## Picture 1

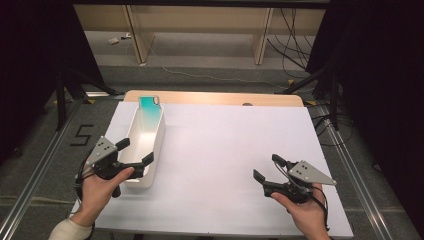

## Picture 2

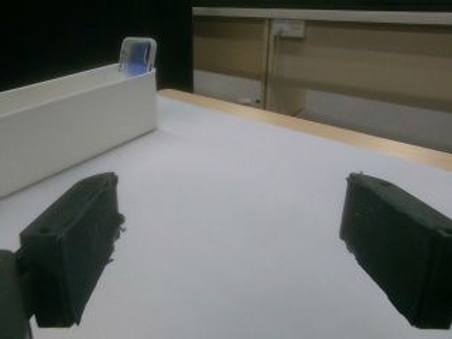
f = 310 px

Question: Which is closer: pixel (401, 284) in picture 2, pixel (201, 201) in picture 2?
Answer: Pixel (401, 284) in picture 2

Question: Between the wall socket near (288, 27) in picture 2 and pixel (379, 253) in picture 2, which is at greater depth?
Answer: The wall socket near (288, 27) in picture 2

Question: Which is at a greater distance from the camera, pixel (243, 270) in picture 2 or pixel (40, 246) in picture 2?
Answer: Pixel (243, 270) in picture 2

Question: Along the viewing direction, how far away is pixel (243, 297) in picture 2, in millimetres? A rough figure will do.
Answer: 233 mm

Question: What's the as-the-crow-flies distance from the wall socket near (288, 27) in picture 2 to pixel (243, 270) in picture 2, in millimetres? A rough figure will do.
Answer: 1679 mm

